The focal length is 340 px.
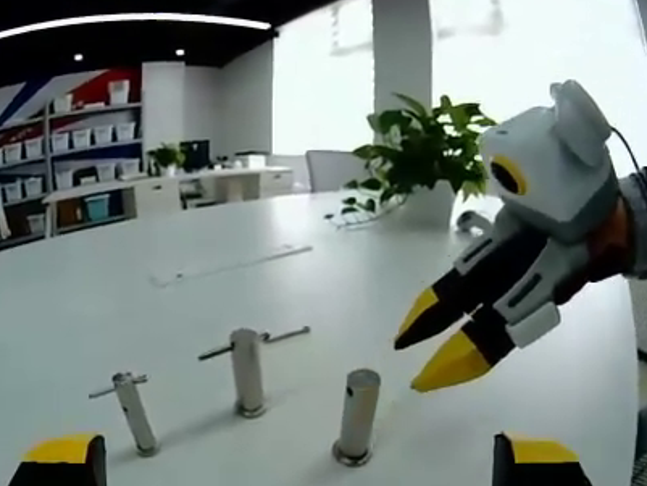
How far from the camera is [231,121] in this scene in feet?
17.584

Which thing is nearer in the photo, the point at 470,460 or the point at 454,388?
the point at 470,460

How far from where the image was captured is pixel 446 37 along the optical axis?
7.959 feet

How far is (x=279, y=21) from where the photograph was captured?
162.13 inches

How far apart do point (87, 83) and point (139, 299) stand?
575.5cm

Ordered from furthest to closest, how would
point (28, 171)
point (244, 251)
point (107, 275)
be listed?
point (28, 171) → point (244, 251) → point (107, 275)

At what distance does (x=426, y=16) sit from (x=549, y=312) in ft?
10.428

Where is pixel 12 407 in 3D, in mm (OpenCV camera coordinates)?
(-267, 131, 174)

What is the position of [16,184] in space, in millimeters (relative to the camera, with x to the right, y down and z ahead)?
(-4179, -1016, 3274)

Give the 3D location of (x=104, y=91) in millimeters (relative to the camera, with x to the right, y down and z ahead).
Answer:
(-3396, -2601, 4280)

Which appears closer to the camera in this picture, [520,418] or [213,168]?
[520,418]

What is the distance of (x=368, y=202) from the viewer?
2.660 ft

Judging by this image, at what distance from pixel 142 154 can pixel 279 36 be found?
104.67 inches

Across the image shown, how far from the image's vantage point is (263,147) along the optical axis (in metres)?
4.826

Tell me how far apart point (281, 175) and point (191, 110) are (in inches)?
113.49

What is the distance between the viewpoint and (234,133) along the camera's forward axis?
5328mm

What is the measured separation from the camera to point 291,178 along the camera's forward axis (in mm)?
3613

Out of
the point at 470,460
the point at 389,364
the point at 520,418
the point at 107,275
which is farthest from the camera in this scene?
the point at 107,275

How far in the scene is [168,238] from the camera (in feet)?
2.400

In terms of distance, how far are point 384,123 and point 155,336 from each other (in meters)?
0.803

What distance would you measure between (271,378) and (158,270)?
13.52 inches

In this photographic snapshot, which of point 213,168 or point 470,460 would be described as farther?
point 213,168

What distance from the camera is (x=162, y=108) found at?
4793 millimetres
